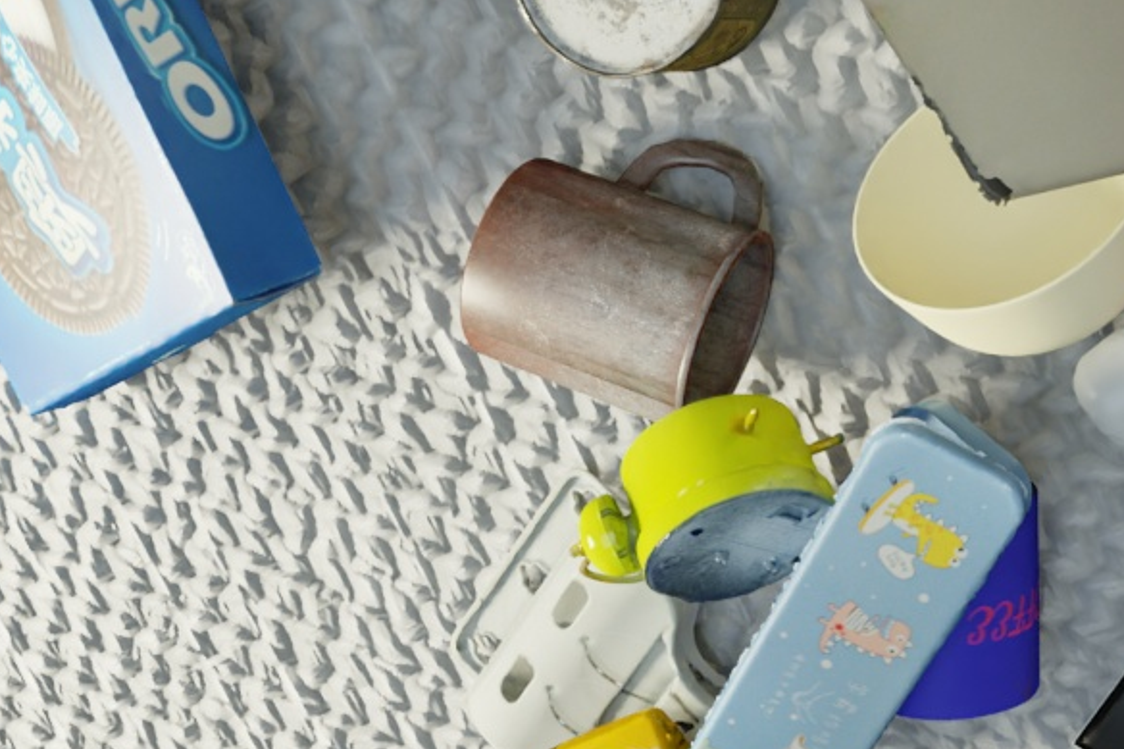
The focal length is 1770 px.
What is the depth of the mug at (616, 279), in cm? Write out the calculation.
Edge pixels: (461, 281), (773, 281)
True size ≈ 13.0 cm
Size in the image = 773 - 461 = 312 px
Depth = focal length × true size / size in the image = 1770 × 13.0 / 312 = 73.8 cm
